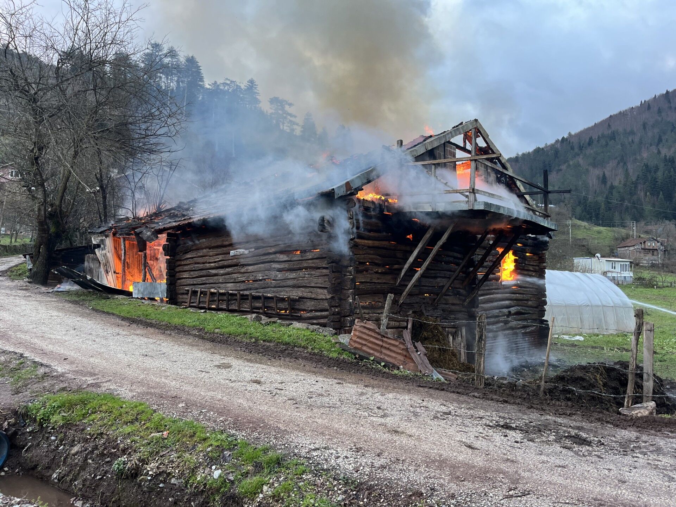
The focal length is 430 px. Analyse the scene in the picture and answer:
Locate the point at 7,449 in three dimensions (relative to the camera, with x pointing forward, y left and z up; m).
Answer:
(5.42, 4.13, -2.45)

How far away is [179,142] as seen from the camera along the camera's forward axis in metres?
29.6

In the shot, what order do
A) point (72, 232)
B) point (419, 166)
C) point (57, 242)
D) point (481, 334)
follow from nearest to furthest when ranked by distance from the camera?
point (481, 334) < point (419, 166) < point (57, 242) < point (72, 232)

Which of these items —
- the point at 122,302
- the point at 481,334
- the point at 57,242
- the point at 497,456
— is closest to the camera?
the point at 497,456

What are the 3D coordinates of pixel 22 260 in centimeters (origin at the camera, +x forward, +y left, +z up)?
(3056, 2226, -48)

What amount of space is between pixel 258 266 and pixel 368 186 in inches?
161

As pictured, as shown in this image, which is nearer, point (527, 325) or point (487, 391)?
point (487, 391)

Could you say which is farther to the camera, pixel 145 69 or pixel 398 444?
pixel 145 69

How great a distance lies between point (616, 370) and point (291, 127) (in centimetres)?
2442

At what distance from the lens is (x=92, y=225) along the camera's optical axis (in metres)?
27.7

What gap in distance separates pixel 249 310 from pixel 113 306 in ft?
17.9

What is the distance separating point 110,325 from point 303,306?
202 inches

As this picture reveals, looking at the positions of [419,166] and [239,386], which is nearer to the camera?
[239,386]

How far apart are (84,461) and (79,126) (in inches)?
559

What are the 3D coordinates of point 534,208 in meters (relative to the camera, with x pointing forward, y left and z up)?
(13.80, -6.27, 1.43)

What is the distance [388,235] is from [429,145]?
2695mm

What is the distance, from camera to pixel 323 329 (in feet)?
34.9

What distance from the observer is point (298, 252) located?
11695 millimetres

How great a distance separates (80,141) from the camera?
16422 mm

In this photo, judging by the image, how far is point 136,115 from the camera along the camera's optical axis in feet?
57.3

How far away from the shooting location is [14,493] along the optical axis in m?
4.88

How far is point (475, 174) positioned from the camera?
10.8 m

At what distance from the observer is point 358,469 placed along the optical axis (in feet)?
13.8
